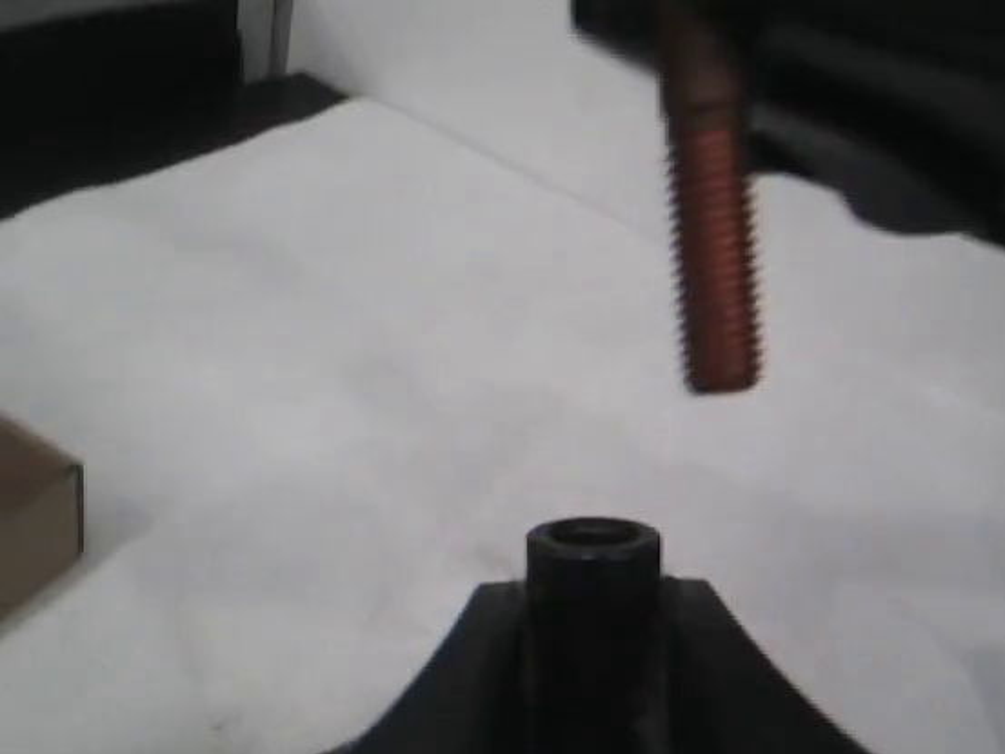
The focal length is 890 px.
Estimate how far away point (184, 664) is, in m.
0.352
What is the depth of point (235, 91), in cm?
74.8
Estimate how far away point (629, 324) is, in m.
0.661
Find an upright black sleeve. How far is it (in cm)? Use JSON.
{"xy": [593, 673], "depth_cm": 10.4}
